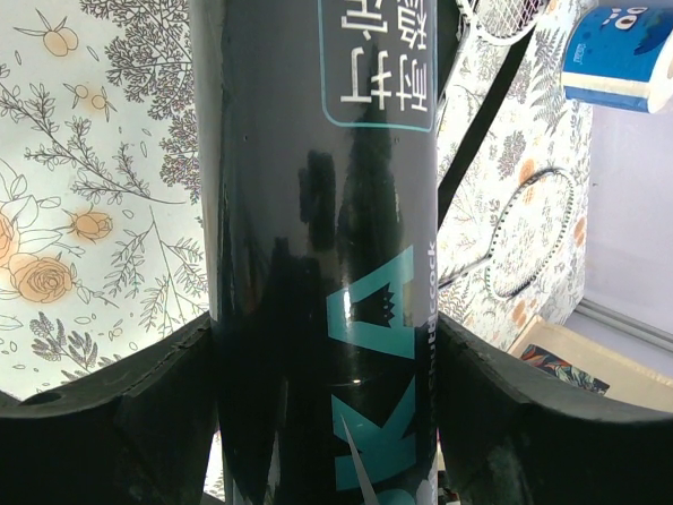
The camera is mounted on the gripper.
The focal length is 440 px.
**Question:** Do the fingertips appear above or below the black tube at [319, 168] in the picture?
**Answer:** below

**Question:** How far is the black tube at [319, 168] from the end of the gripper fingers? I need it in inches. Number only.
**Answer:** 2.6

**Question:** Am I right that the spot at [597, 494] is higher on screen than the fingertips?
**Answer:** no

